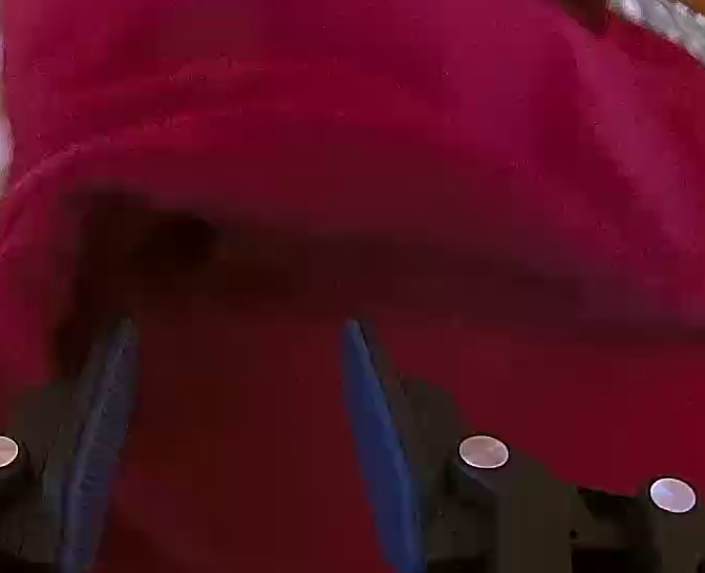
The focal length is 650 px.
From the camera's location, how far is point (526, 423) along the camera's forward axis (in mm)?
193

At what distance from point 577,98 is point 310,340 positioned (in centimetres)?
13.4

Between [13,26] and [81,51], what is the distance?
0.084 feet

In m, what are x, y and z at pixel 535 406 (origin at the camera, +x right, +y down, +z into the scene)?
(0.058, 0.039, 0.198)

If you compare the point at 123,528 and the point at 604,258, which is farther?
the point at 604,258

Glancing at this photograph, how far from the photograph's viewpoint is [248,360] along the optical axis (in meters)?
0.16

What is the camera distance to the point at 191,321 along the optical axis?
0.15 meters

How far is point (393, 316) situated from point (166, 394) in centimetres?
6.8

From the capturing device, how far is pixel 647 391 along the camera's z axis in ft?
0.73

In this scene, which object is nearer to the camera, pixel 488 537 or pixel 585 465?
pixel 488 537

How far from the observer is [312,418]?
15.9 centimetres

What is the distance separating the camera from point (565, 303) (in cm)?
21.5

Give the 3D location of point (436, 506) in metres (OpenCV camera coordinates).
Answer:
(0.012, 0.029, 0.081)

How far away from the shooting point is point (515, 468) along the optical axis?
8.3 centimetres

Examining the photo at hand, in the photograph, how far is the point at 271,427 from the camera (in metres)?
0.15

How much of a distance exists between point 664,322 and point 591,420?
2.46 inches

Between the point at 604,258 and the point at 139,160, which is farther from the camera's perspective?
the point at 604,258
